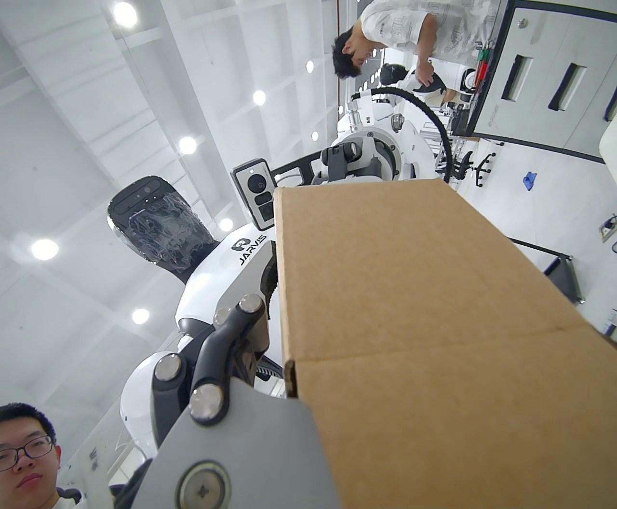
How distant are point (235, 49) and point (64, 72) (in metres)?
2.717

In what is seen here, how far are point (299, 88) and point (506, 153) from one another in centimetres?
457.0

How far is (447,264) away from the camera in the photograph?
83 mm

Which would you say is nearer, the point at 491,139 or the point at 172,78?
the point at 491,139

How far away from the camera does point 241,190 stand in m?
0.226

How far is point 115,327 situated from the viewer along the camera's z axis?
162.53 inches

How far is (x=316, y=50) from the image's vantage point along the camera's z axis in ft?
18.391

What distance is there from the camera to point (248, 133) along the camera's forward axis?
15.542ft

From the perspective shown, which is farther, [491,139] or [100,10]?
[100,10]

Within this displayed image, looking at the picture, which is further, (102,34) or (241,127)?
(241,127)

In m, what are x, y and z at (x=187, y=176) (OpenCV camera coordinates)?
(-2.065, -1.310, 4.290)

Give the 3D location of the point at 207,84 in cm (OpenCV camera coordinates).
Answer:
(-157.6, -283.3, 393.3)

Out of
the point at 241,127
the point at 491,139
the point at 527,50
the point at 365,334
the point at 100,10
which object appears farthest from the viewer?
the point at 241,127

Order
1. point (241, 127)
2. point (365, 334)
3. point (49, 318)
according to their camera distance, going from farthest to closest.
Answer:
point (241, 127) → point (49, 318) → point (365, 334)

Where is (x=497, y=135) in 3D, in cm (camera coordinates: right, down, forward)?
(66.8, -37.4, 72.3)

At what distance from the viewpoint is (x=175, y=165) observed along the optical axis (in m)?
4.130

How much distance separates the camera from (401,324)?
0.223 ft

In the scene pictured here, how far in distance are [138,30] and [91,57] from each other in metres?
0.861

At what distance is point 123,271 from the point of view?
13.122 feet

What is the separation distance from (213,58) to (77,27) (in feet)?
6.253

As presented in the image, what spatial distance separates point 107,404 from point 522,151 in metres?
7.764

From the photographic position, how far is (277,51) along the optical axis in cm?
478.9

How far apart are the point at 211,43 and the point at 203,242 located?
4961mm
